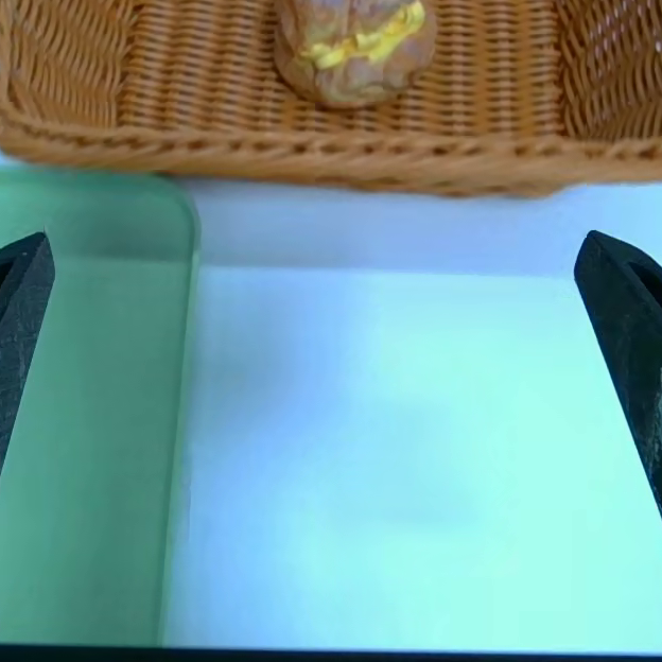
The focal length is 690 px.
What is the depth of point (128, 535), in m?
0.291
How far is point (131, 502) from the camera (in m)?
0.296
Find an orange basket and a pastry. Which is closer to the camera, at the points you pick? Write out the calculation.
Orange basket: at (79, 36), depth: about 32.9 cm
Pastry: at (353, 18), depth: about 29.8 cm
Comparison: 29.8 < 32.9
Answer: pastry
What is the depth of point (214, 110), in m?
0.346
